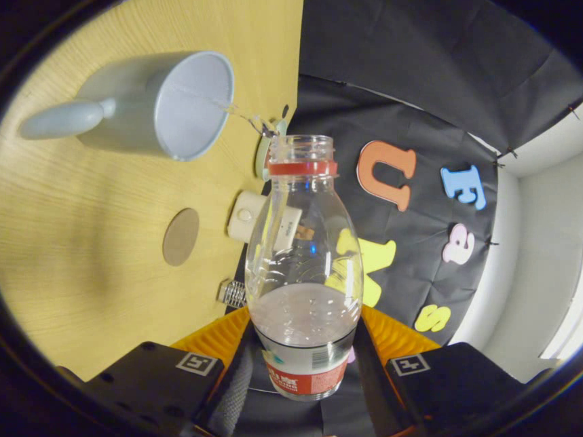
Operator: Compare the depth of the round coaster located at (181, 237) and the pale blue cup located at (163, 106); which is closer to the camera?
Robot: The pale blue cup.
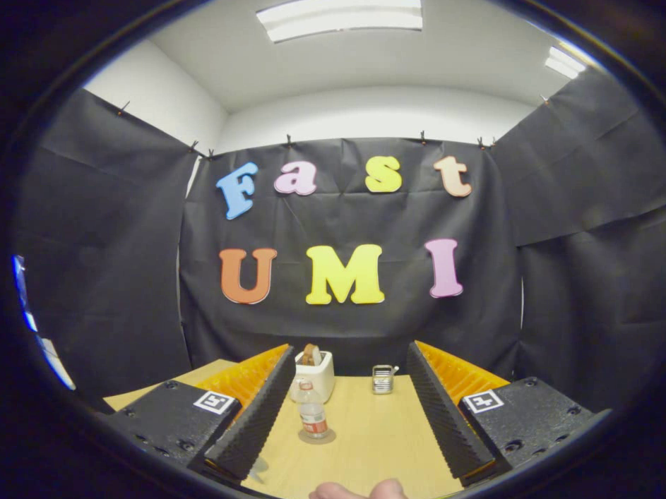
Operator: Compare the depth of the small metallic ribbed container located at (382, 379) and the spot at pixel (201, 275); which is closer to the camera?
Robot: The small metallic ribbed container located at (382, 379).
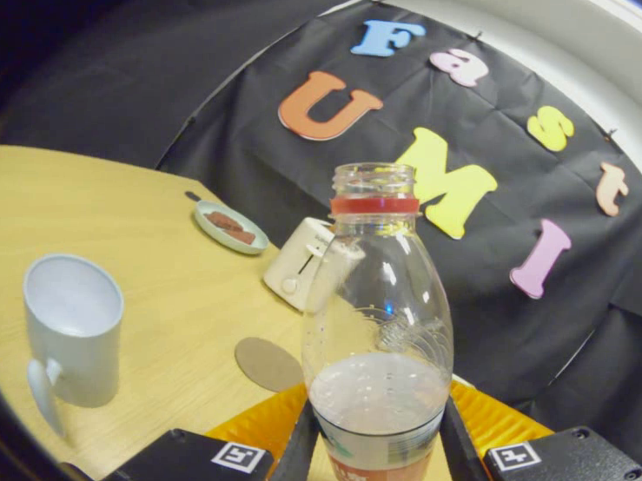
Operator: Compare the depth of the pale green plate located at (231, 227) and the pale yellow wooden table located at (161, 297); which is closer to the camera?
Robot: The pale yellow wooden table.
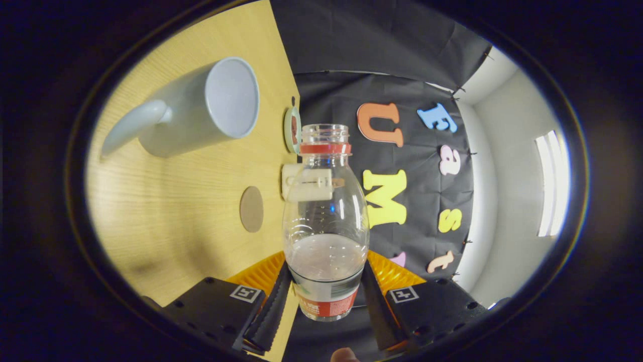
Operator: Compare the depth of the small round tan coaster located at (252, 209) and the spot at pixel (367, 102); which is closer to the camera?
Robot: The small round tan coaster located at (252, 209).
